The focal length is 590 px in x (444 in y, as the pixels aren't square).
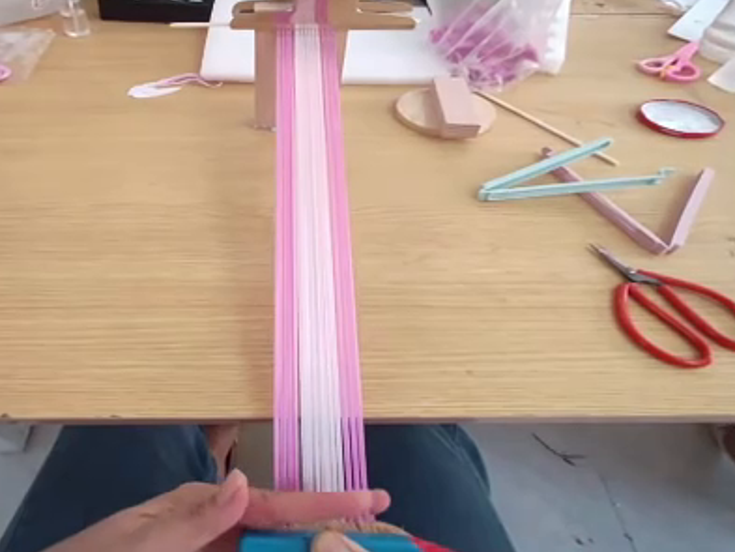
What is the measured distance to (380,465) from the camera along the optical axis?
1.921 feet

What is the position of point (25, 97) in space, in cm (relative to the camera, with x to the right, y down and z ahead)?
(-34.4, -23.5, 51.3)

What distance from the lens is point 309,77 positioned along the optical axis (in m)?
0.407

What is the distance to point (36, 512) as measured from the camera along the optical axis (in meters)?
0.487

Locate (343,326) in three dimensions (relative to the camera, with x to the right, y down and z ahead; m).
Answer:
(-0.016, 0.037, 0.356)

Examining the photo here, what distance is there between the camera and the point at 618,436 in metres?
1.159

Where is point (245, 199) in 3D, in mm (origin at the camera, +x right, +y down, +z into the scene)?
(-100, -82, 464)

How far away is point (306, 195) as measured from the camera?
377mm

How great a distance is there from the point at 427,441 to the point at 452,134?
374 mm

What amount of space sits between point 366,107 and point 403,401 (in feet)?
1.237

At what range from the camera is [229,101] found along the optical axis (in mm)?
553

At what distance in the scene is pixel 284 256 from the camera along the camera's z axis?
36.5cm

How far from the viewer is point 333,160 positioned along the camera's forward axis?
38.9cm

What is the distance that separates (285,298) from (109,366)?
123mm

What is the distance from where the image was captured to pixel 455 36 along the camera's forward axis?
1.921 ft

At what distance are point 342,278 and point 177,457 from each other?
1.072ft
